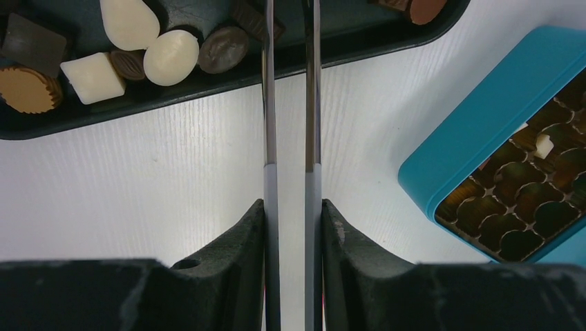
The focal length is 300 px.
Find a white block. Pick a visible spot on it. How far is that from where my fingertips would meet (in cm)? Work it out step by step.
Where the fingertips would meet: at (293, 203), depth ≈ 14.9 cm
White block: at (98, 85), depth ≈ 18.6 cm
Forward = object depth − fingertip depth = 18.6 − 14.9 = 3.7 cm
Right of the fingertips ≈ -12.3 cm
Down from the fingertips ≈ -6.9 cm
Straight-line distance = √(forward² + right² + down²) = √(3.7² + (-12.3)² + (-6.9)²) = 14.6 cm
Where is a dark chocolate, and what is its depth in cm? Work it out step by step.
Position in the image: (224, 47)
Edge pixels: (200, 65), (246, 34)
Size in pixels = √((246 − 200)² + (65 − 34)²) = 55 px
Actual size ≈ 3.6 cm
Depth = focal length × actual size ÷ size in pixels = 300 × 3.6 ÷ 55 = 19.6 cm
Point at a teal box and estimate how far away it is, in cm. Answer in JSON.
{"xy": [544, 62], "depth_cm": 21.9}
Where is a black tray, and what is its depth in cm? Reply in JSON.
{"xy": [367, 31], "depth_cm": 21.4}
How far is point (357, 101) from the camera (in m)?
0.25
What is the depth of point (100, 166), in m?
0.23
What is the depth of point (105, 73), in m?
0.18
